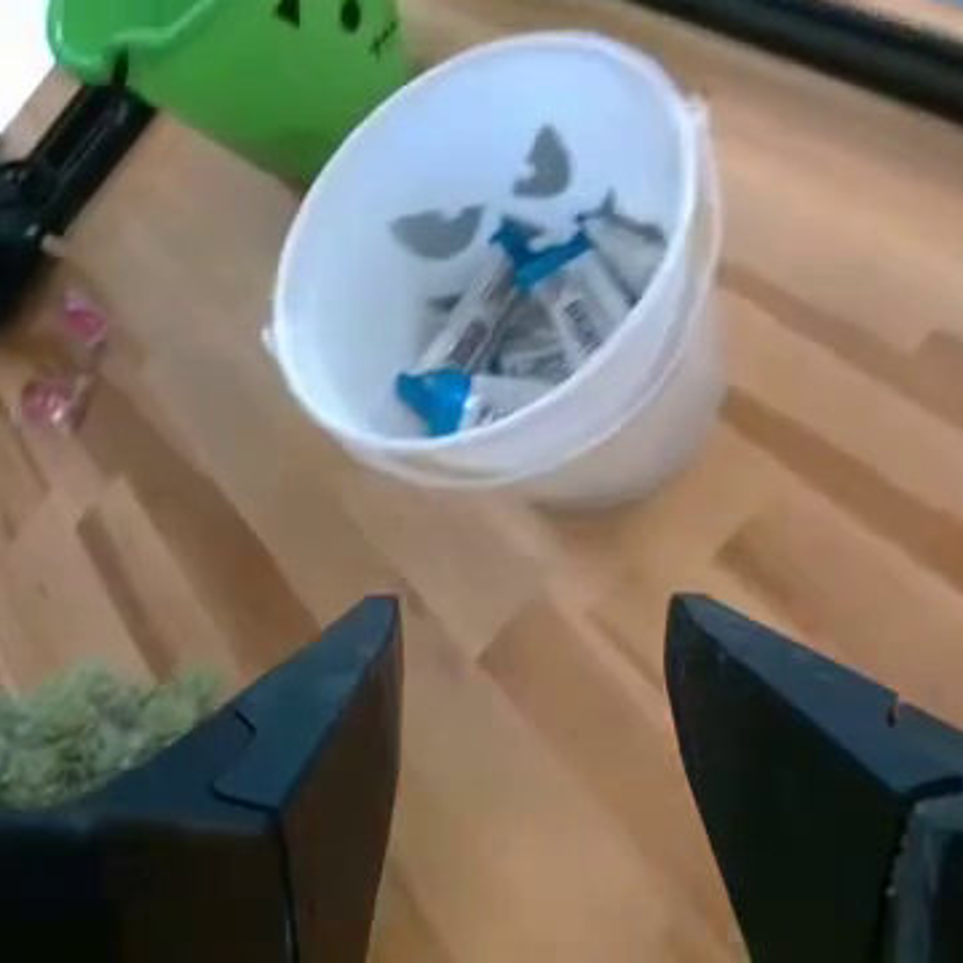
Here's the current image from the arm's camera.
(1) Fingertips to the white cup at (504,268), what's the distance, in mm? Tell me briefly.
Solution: The white cup at (504,268) sits 270 mm from the gripper's fingertips.
